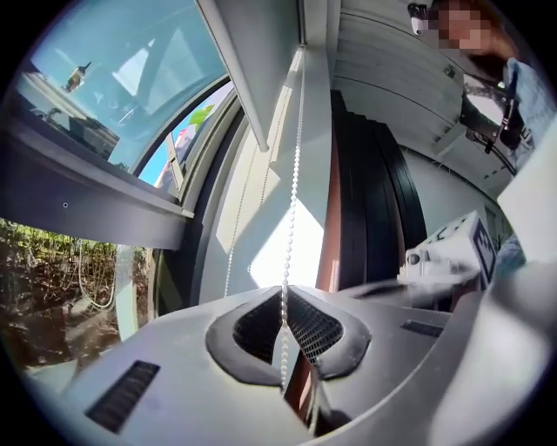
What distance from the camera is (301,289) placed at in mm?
95

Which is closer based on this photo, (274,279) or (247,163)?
(274,279)

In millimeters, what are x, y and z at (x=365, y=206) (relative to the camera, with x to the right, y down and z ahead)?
(300, -54, 414)

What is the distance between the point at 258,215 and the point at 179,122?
499 mm

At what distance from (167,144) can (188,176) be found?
0.246m

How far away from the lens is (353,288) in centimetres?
27.4

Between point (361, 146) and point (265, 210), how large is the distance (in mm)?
540

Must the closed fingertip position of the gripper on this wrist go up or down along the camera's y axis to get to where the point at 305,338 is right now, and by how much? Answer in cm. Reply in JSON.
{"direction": "down", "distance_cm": 3.6}

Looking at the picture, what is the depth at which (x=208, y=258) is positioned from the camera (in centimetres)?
27.3

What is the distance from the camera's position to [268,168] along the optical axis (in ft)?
0.993

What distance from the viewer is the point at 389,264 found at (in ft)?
1.187

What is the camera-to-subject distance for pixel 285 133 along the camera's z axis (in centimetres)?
32.3

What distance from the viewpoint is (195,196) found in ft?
0.823

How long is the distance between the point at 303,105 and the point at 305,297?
1.689ft

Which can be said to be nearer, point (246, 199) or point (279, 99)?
point (246, 199)

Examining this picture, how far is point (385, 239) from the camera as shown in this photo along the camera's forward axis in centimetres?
38.6

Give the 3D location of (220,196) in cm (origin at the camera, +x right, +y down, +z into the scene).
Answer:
(-14.6, -6.3, 30.0)

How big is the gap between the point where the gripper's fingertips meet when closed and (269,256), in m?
0.152

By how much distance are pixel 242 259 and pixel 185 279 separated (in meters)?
0.135

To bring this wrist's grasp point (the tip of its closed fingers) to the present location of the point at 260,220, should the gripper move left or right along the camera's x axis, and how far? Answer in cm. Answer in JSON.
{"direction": "left", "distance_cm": 5.0}

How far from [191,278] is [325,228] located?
29.9 centimetres

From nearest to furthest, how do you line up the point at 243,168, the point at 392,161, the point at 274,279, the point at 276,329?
the point at 276,329 < the point at 274,279 < the point at 243,168 < the point at 392,161

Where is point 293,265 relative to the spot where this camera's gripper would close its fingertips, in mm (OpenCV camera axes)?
(18, 30, 138)

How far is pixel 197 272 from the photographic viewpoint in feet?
0.811

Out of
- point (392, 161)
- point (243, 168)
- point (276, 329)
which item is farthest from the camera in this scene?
point (392, 161)

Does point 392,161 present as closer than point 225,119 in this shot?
No

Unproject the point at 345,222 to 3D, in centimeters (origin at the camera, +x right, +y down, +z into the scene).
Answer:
(16.4, 0.1, 31.5)
